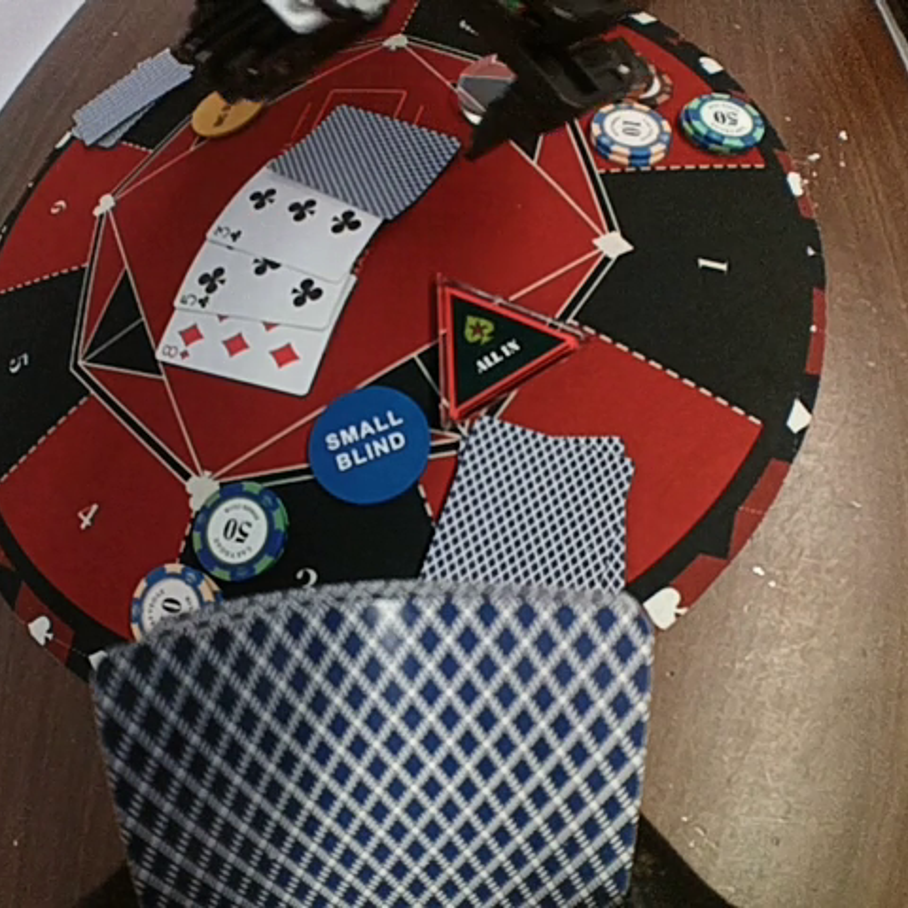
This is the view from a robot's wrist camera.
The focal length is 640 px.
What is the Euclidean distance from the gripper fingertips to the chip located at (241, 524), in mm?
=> 167 mm
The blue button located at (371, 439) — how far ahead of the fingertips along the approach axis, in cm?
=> 16.7 cm
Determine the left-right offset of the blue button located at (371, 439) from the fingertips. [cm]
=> left by 1.3 cm
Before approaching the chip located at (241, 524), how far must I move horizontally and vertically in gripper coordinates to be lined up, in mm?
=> left by 64 mm; down by 32 mm
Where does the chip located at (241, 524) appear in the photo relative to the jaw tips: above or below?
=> above
